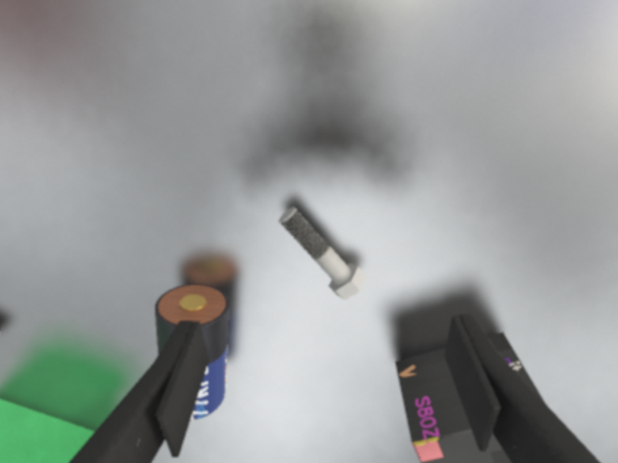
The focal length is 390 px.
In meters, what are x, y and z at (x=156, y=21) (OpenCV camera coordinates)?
(-0.056, -0.077, 0.145)

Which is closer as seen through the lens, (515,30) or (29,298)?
(515,30)

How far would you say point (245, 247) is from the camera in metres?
0.186

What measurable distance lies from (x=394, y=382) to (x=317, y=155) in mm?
142

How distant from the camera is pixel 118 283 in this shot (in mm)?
198

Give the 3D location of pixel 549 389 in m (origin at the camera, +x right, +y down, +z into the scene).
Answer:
(0.141, 0.093, 0.221)

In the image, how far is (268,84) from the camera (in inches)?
6.01

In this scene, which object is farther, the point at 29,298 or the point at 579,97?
the point at 29,298

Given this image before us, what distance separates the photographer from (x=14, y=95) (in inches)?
6.26

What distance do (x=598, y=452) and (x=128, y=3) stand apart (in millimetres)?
357

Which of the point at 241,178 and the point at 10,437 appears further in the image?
the point at 10,437

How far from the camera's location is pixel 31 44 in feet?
0.492

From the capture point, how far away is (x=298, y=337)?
210 millimetres

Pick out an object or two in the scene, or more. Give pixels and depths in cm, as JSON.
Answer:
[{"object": "bolt", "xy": [323, 255], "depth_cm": 17.2}, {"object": "block", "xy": [21, 450], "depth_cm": 22.4}, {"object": "battery", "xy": [215, 333], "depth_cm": 17.6}, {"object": "box", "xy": [451, 431], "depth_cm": 16.8}]

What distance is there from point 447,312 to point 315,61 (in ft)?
0.452

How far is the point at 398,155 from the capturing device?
0.163 meters

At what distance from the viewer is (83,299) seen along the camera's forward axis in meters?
0.204

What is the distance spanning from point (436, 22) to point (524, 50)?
0.116 ft
